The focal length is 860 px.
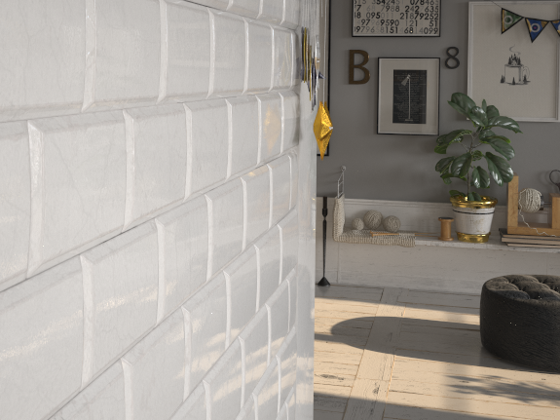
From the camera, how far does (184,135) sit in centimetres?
99

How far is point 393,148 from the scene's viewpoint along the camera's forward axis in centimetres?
597

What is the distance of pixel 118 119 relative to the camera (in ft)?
2.59

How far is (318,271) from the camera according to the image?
619cm

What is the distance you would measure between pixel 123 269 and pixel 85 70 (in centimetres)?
21

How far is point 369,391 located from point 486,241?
1899 mm

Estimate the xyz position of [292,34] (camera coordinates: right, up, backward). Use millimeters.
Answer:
(25, 337, -1643)

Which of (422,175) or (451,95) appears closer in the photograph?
(451,95)

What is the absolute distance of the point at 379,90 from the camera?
590 cm

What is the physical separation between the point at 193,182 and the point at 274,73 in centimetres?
49

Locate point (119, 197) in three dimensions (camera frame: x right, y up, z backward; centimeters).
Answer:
(-15, 1, -80)

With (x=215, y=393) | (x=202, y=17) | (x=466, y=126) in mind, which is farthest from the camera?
(x=466, y=126)

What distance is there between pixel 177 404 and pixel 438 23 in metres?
5.09

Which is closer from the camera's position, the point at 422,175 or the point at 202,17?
the point at 202,17

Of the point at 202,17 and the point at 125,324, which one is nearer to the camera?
the point at 125,324

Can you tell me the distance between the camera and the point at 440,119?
5.87 m

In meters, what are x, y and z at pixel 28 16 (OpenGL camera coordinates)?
(-0.18, 0.14, -0.60)

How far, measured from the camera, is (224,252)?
1195 millimetres

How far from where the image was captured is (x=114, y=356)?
2.68ft

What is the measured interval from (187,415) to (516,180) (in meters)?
4.82

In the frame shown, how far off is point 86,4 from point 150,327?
360 mm

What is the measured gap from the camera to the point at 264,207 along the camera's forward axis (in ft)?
4.71

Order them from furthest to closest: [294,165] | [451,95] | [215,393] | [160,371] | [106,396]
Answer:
[451,95] → [294,165] → [215,393] → [160,371] → [106,396]
